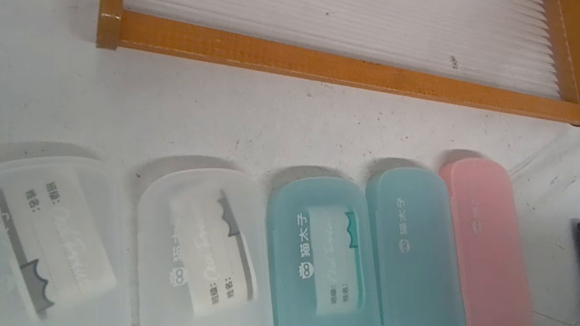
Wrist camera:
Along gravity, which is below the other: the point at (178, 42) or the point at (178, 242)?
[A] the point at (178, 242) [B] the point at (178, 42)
A
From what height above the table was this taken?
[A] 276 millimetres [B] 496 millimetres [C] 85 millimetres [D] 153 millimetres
A
